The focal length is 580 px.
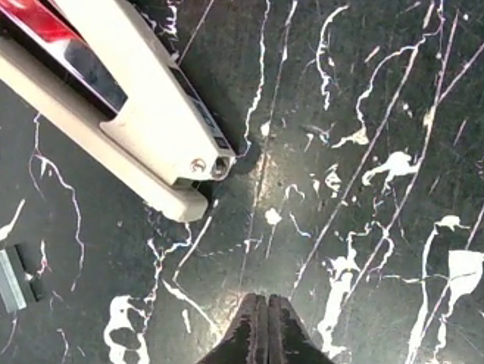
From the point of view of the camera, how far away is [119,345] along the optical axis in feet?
0.911

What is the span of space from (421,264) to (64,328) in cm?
17.8

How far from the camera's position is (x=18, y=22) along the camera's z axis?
0.254 metres

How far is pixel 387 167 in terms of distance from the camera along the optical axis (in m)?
0.225

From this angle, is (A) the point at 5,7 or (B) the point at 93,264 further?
(B) the point at 93,264

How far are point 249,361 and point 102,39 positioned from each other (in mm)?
176

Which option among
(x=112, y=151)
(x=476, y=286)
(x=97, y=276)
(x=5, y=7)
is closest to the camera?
(x=476, y=286)

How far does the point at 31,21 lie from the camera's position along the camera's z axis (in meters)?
0.253

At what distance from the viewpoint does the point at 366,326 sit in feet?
0.760

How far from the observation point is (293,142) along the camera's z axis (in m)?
0.239

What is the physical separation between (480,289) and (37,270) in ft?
0.688

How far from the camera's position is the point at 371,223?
229 mm

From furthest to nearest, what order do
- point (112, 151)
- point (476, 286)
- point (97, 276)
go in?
point (97, 276) → point (112, 151) → point (476, 286)

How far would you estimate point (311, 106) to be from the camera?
0.771ft

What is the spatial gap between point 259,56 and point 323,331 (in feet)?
0.384

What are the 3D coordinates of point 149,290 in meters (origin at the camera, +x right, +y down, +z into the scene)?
(-0.043, 0.051, 0.269)

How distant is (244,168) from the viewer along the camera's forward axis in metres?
0.247

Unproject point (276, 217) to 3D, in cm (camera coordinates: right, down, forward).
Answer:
(1.4, 1.5, 24.4)

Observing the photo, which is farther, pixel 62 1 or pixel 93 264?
pixel 93 264

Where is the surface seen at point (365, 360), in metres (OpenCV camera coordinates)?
(0.052, 0.074, 0.233)

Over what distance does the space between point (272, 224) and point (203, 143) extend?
46 millimetres

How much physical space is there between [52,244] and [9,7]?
4.26 inches

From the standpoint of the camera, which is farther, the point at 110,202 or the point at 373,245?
the point at 110,202
